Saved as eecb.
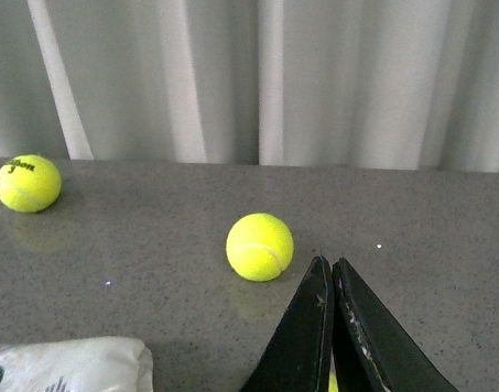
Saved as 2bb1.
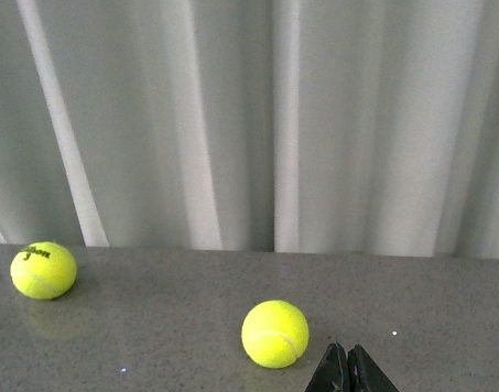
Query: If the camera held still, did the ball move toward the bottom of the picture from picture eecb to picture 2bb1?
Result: yes
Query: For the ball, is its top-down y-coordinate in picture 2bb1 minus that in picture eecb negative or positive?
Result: positive
